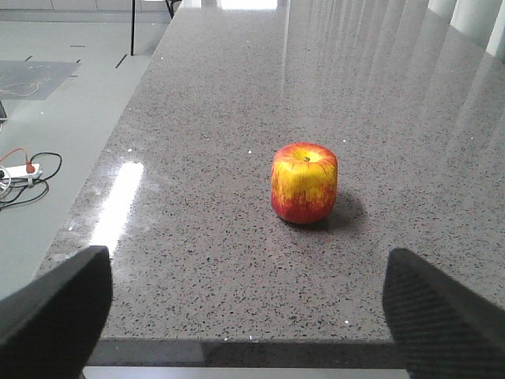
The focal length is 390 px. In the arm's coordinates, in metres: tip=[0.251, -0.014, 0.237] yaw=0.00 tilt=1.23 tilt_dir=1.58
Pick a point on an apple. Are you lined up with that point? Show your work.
Apple: at (304, 166)
Spot straight below the gripper: below the picture
Gap right in the picture ~ 0.049 m
Gap up in the picture ~ 0.198 m
Picture right, in the arm's axes = (cos(yaw), sin(yaw)) = (cos(0.00), sin(0.00)) = (1.000, 0.000)
Picture up, in the arm's axes = (-sin(yaw), cos(yaw)) = (0.000, 1.000)
Move = gap right * picture right + gap up * picture up = 0.049 * (1.000, 0.000) + 0.198 * (0.000, 1.000) = (0.049, 0.198) m
Target = tip + move = (0.251, -0.014) + (0.049, 0.198) = (0.300, 0.184) m
Length of the move = sqrt(0.049**2 + 0.198**2) = 0.204 m
Lined up (within 0.02 m)? 0.204 >= 0.02, so no
